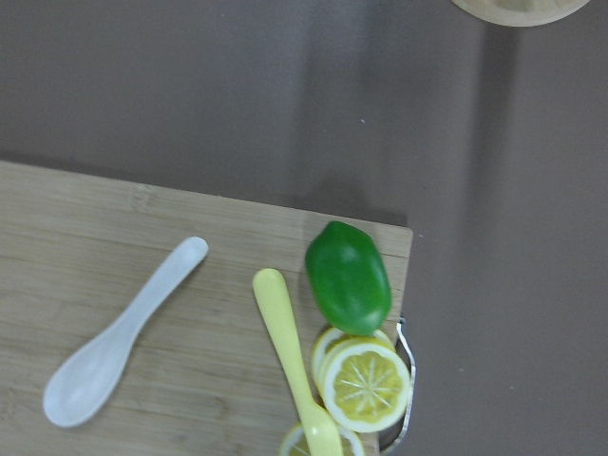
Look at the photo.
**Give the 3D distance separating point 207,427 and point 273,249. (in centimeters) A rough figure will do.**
13cm

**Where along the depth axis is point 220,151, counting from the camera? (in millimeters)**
313mm

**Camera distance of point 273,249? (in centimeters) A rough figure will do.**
30cm

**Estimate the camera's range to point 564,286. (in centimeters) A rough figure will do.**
32cm

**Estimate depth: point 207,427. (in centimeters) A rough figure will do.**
30cm

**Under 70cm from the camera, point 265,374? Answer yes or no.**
Yes

